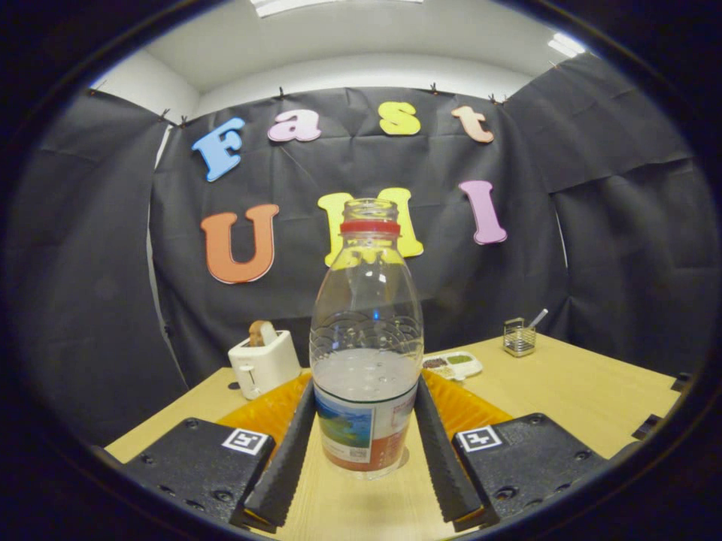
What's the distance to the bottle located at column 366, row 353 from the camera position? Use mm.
99 mm.
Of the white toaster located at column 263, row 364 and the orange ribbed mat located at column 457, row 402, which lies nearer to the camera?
The orange ribbed mat.
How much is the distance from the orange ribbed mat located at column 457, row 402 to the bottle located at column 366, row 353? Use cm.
5.3 cm.
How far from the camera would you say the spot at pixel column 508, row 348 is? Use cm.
60.3 cm.
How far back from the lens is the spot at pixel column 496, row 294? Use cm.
84.9 cm.
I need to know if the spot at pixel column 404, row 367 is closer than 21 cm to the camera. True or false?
True.
